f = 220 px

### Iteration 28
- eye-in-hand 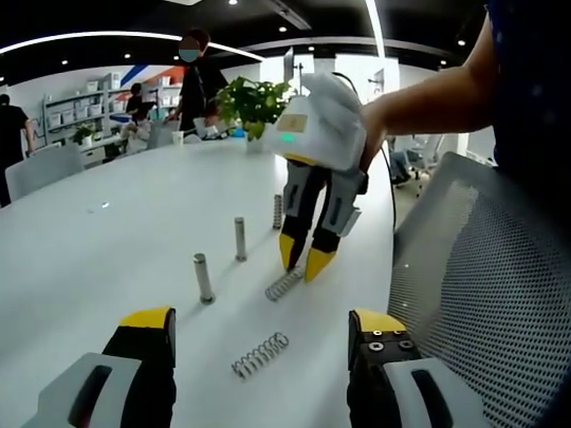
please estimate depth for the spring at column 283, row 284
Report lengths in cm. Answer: ~24.7 centimeters
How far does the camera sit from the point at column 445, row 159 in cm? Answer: ~28.0 centimeters

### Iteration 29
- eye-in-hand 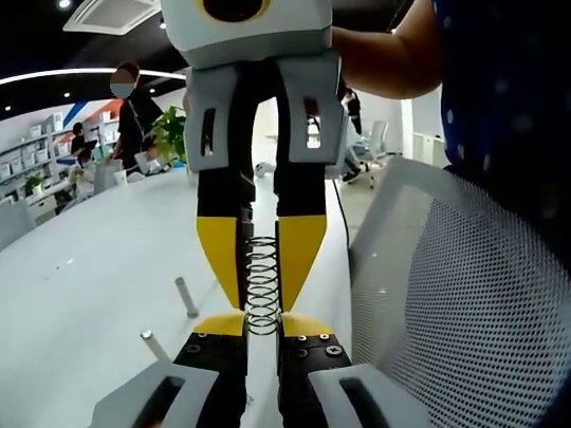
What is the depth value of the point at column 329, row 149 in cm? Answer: ~9.5 centimeters

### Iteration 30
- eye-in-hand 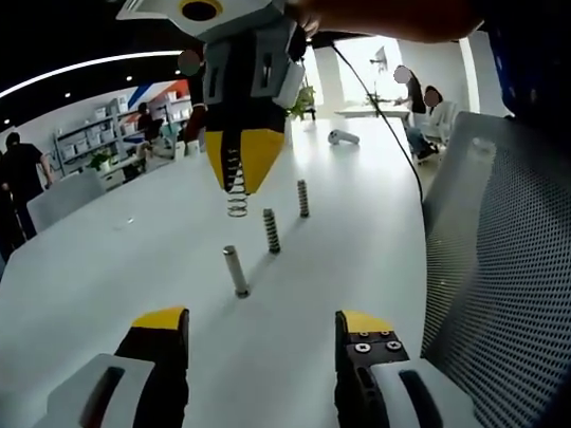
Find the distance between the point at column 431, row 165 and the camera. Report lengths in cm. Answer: ~277.9 centimeters
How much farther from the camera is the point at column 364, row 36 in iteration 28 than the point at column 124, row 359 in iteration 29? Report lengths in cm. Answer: 295.2 centimeters
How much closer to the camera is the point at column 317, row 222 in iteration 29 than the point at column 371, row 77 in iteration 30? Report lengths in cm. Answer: 339.4 centimeters
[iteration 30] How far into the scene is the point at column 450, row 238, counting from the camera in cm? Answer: ~21.6 centimeters
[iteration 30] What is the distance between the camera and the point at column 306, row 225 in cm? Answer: ~32.9 centimeters
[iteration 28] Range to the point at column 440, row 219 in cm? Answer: ~25.8 centimeters
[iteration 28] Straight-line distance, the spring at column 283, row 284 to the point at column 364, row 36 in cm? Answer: ~478.9 centimeters
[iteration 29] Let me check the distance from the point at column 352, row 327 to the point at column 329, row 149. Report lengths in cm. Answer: ~21.7 centimeters
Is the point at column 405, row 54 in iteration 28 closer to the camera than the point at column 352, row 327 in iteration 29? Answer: no
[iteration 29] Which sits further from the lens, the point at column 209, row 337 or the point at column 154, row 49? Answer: the point at column 154, row 49
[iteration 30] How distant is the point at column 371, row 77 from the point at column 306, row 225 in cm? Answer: ~442.3 centimeters
